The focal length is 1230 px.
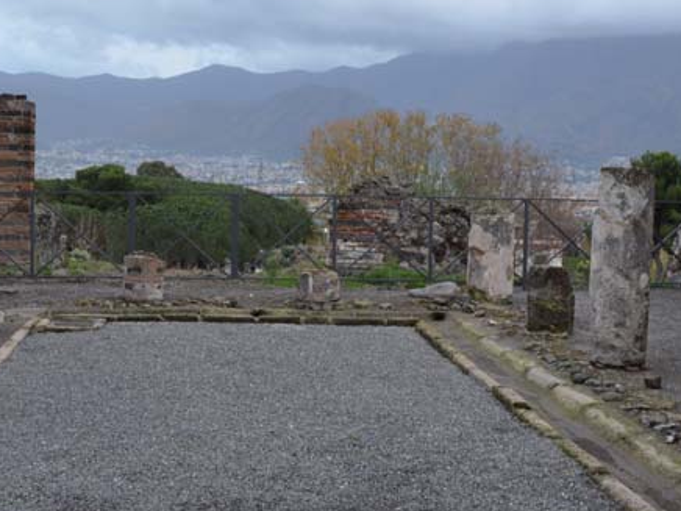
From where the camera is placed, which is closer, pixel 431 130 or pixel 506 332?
pixel 506 332

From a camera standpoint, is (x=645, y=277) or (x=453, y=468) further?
(x=645, y=277)

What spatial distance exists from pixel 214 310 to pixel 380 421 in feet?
19.1

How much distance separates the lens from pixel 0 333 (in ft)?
38.9

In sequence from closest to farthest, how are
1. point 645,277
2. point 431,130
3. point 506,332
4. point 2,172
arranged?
point 645,277, point 506,332, point 2,172, point 431,130

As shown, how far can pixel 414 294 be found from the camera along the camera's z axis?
15424mm

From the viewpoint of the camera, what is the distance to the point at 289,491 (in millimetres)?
6253

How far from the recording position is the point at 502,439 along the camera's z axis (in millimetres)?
7637

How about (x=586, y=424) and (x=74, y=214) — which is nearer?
(x=586, y=424)

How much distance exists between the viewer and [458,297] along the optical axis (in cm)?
1492

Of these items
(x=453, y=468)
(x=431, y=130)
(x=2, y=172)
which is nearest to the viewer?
(x=453, y=468)

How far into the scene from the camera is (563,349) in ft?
36.5

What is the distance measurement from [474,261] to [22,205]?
623cm

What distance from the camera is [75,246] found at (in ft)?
67.0

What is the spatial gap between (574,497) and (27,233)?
1204 centimetres

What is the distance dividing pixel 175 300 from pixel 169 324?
57.6 inches

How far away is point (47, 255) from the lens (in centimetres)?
1832

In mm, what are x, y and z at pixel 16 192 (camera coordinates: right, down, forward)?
(-4469, -863, 16645)

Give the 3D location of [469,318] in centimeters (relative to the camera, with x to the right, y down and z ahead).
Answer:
(140, 69, 1353)

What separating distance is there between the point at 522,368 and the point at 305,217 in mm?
12298

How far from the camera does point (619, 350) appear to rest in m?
10.2

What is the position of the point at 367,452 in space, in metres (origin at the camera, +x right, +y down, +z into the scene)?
(0.16, 1.16, 7.20)

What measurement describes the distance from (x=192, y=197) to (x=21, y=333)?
8.44 meters
